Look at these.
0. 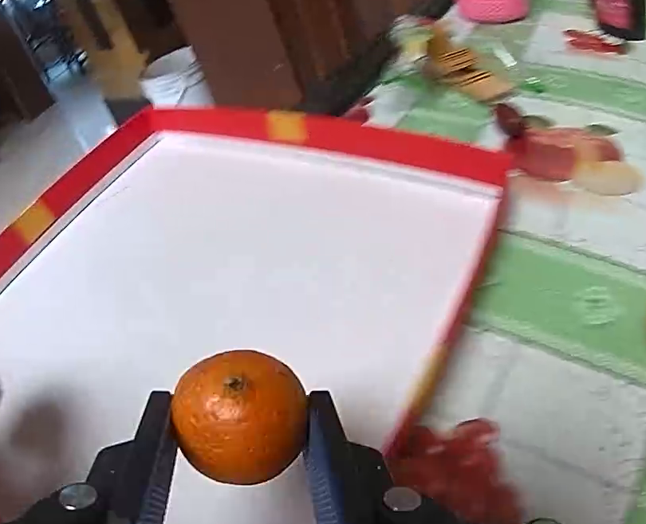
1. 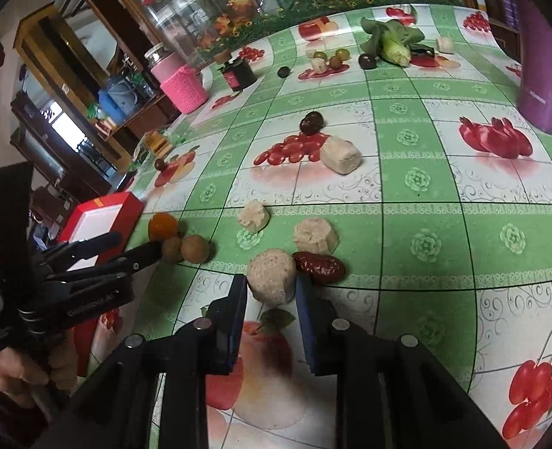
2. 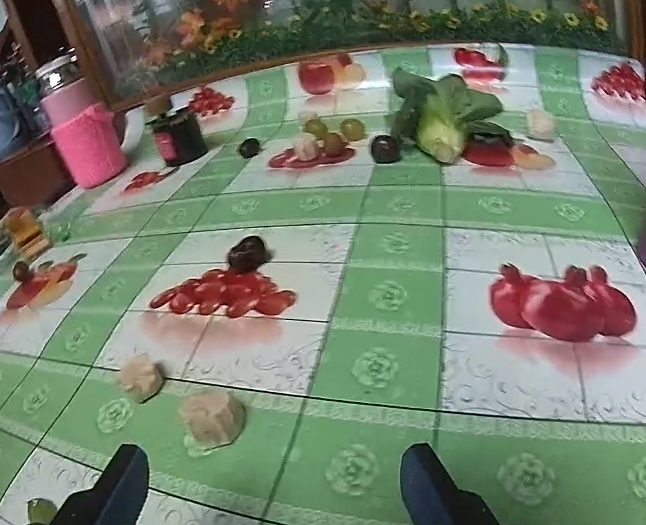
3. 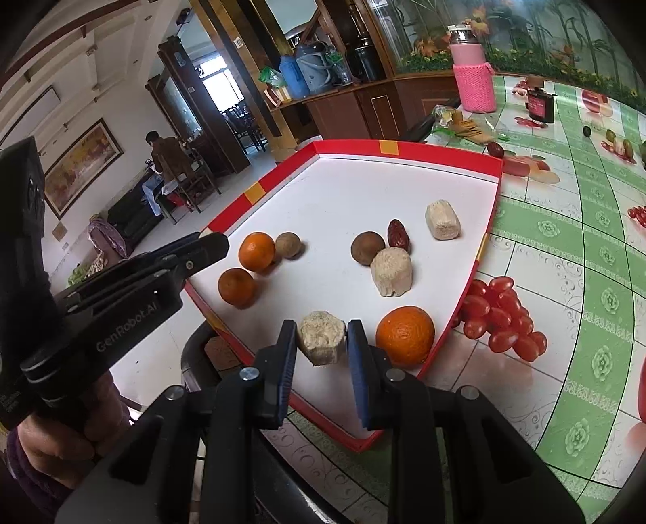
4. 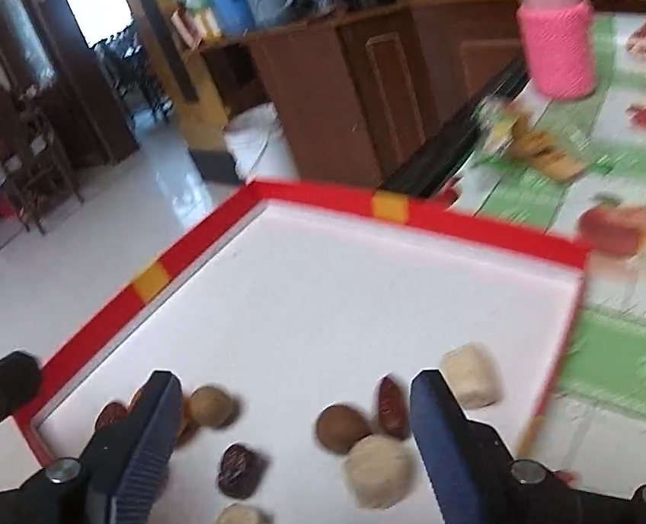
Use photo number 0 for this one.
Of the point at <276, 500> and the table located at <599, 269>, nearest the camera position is the point at <276, 500>.
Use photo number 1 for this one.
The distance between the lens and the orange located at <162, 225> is 19 centimeters.
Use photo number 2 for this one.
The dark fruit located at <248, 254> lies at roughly 25 centimeters from the camera.
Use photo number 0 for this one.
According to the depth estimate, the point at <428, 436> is 17 centimeters from the camera.
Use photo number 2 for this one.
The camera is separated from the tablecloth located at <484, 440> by 15 centimeters.
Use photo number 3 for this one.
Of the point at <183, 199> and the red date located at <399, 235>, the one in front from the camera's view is the red date located at <399, 235>.
